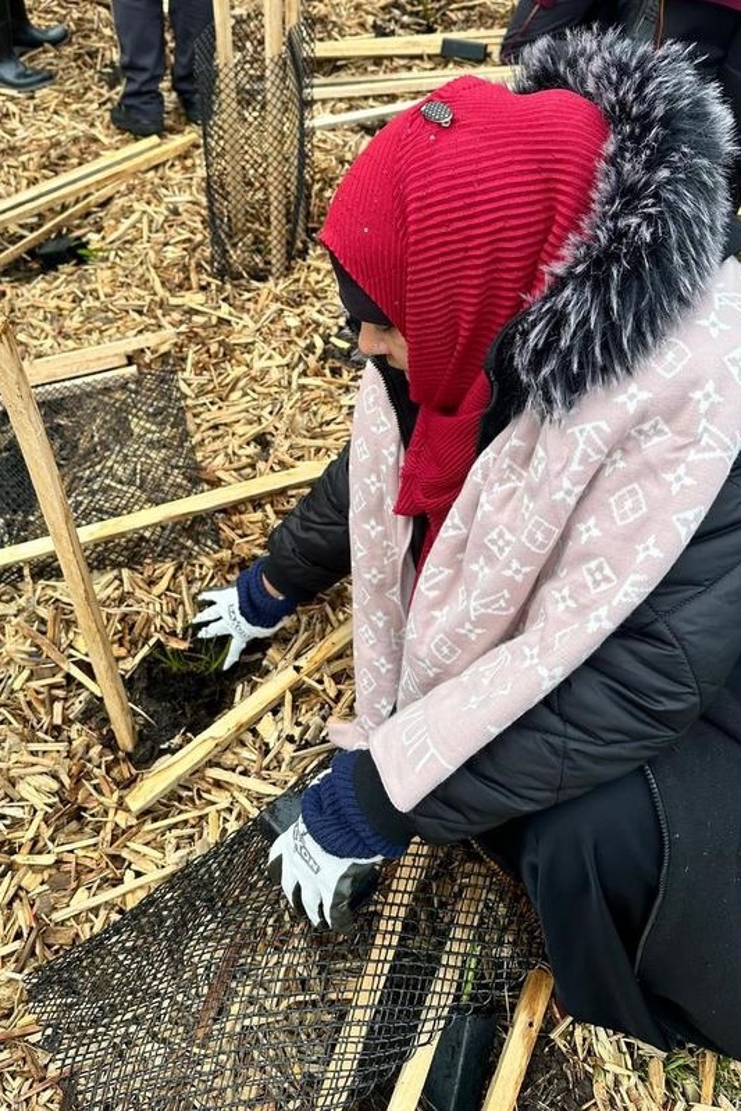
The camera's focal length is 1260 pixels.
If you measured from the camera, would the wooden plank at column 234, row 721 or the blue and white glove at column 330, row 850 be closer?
The blue and white glove
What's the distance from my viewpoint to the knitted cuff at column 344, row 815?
About 138 centimetres
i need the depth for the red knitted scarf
About 108 centimetres
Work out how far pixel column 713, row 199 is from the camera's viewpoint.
About 111 centimetres
